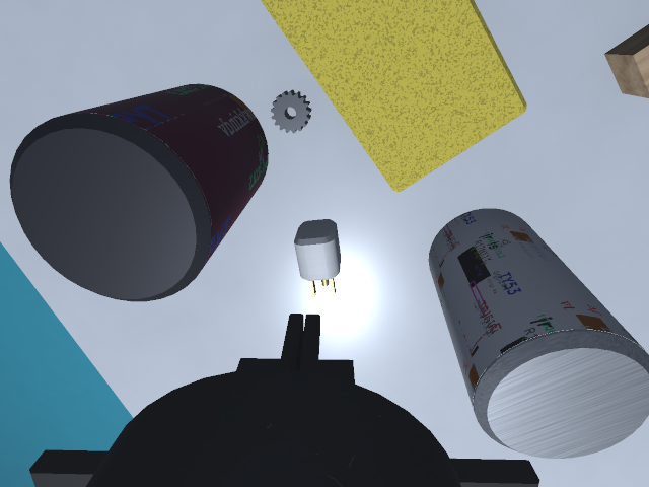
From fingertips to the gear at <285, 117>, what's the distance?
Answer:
The Euclidean distance from the gripper fingertips to the gear at <285, 117> is 11.9cm.
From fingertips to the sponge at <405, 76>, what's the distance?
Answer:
The Euclidean distance from the gripper fingertips to the sponge at <405, 76> is 11.9cm.
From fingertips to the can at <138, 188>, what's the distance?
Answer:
The Euclidean distance from the gripper fingertips to the can at <138, 188> is 7.9cm.
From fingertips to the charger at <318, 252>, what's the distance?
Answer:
The Euclidean distance from the gripper fingertips to the charger at <318, 252> is 7.7cm.
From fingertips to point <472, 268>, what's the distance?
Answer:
The Euclidean distance from the gripper fingertips to point <472, 268> is 9.0cm.
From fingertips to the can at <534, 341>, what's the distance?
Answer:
The Euclidean distance from the gripper fingertips to the can at <534, 341> is 8.4cm.
